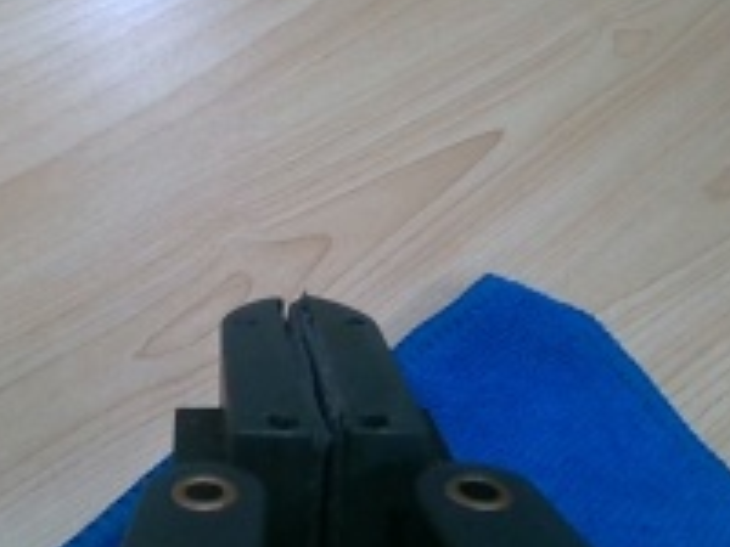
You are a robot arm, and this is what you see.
Q: How far is it from pixel 487,242 over to pixel 443,475 (millimeters)?
A: 152 millimetres
Q: depth of pixel 242,271
Measure in millimeters.
A: 200 millimetres
Q: How distant is pixel 242,271 from pixel 666,486 (millimeters)?
A: 108 millimetres
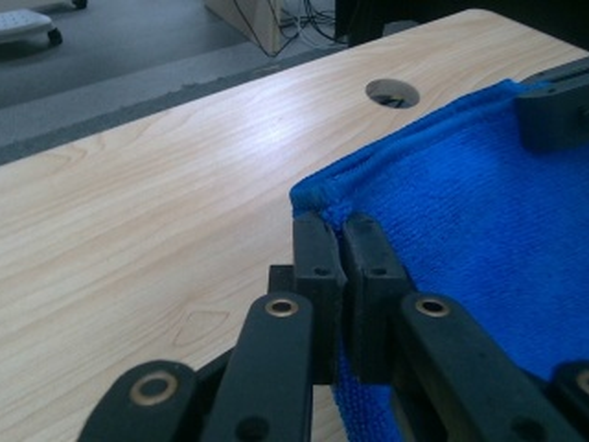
Q: How far is it from pixel 118,177 over to pixel 567,70 (millimeters)?
A: 256 millimetres
Q: depth of pixel 157,280
Measure in millimeters.
A: 221 millimetres
Q: How distant is pixel 332,24 from pixel 50,374 (millimeters)?
A: 1870 millimetres
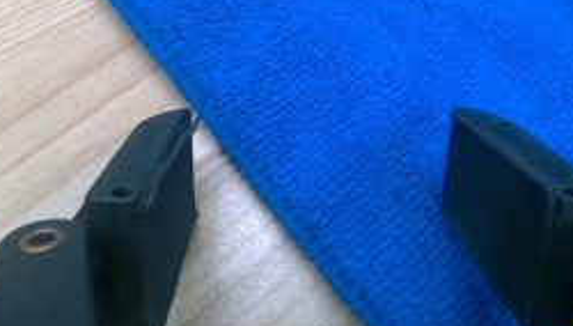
Q: How far is it from pixel 21,237 over to pixel 216,115 (millimeters)?
A: 61 millimetres
Q: depth of pixel 21,237
Measure in millimeters.
A: 65 millimetres
Q: How distant is pixel 223,109 from pixel 521,8 (millimeters)?
A: 86 millimetres
